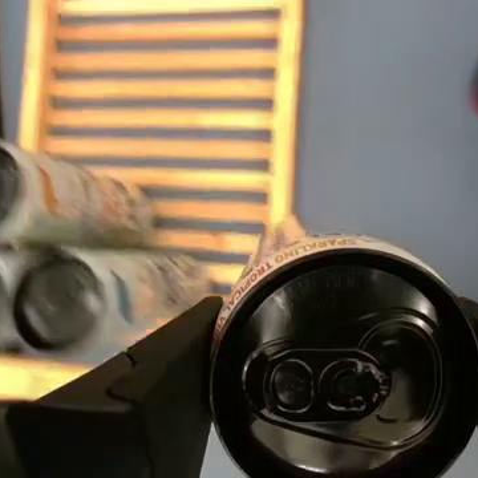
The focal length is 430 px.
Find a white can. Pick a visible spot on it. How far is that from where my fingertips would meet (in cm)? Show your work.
Where the fingertips would meet: pixel (338, 317), depth: about 11.0 cm
White can: pixel (19, 198), depth: about 24.0 cm
Ahead = object depth - fingertip depth = 24.0 - 11.0 = 13.0 cm
Right of the fingertips: about -16.8 cm
Down from the fingertips: about -4.4 cm
Total distance = sqrt(ahead^2 + right^2 + down^2) = sqrt(13.0^2 + (-16.8)^2 + (-4.4)^2) = 21.7 cm
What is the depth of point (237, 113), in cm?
38.3
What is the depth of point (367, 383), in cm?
8.6
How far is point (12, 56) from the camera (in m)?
0.426
